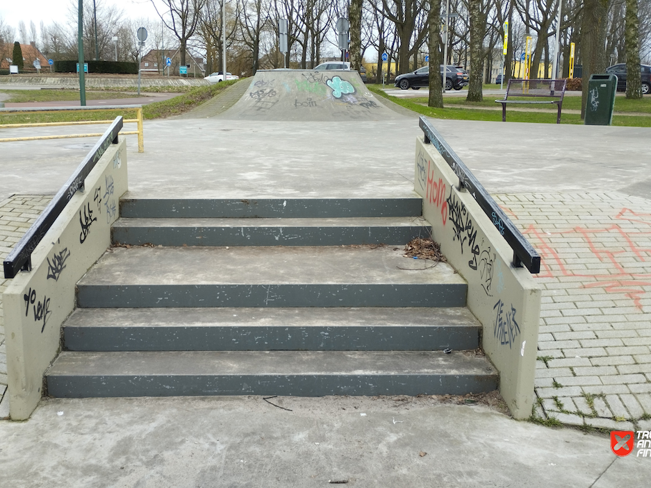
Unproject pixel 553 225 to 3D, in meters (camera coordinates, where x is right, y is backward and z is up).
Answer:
(2.15, -6.30, 0.17)

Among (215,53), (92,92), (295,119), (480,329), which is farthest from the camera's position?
(215,53)

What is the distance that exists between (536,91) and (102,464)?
54.0 feet

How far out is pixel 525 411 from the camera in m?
4.16

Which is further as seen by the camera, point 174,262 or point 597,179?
point 597,179

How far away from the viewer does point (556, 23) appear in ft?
202

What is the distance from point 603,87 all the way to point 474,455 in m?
14.8

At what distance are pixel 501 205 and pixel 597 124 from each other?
11052mm

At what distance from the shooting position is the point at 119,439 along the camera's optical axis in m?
3.74

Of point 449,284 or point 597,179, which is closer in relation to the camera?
point 449,284

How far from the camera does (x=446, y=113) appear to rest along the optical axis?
66.2 feet

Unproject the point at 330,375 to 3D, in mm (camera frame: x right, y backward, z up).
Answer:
(30, -4280, -869)

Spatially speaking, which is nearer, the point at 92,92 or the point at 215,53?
the point at 92,92

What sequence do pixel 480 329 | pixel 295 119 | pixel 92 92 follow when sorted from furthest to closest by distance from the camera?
pixel 92 92 > pixel 295 119 > pixel 480 329

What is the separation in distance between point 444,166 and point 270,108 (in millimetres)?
12489

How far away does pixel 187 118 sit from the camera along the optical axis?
1717 cm

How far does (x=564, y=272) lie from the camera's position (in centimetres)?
560

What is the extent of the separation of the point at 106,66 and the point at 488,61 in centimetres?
4047

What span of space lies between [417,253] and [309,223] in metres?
1.01

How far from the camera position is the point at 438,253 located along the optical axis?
5711 mm

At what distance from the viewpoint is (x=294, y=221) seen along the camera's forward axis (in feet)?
19.6

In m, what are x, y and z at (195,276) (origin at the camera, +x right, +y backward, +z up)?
(-1.02, -5.04, -0.26)

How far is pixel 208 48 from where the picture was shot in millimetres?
60823
